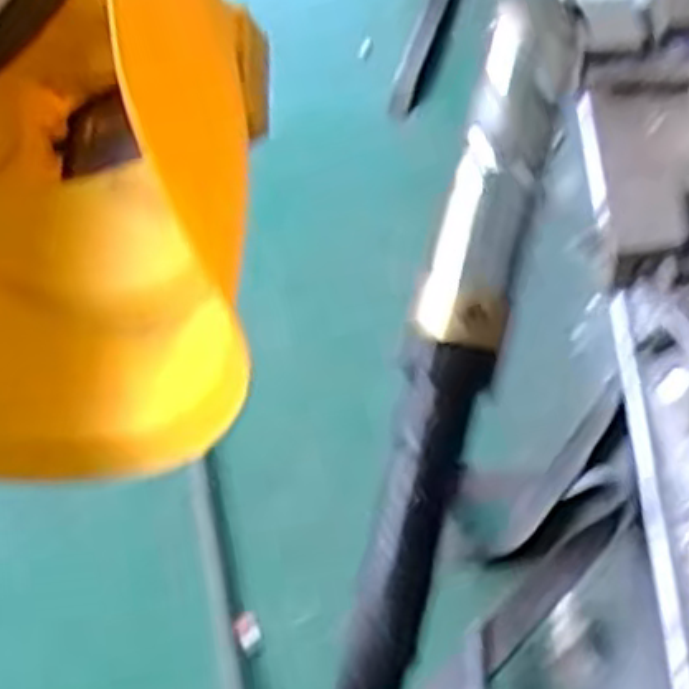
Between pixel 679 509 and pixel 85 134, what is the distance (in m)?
0.580

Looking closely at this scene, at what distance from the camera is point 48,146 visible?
559 mm

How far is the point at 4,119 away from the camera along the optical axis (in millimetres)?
539

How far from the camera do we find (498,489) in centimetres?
156.1

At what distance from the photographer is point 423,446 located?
26.2 cm

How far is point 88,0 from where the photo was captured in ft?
1.731

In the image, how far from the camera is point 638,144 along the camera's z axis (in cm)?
109.4

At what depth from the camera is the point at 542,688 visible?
137.3cm

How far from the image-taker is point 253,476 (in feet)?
5.300

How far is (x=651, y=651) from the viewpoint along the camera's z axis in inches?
54.42

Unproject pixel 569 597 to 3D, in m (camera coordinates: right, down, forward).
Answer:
(0.283, 0.313, 1.401)

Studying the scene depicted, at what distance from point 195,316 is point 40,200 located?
0.333ft

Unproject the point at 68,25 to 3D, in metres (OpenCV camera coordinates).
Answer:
(-0.137, -0.160, 0.545)

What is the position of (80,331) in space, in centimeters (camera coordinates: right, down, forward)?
(-12.3, -0.8, 52.2)

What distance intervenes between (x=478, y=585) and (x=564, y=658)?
0.138 m

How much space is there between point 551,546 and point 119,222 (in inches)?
40.88
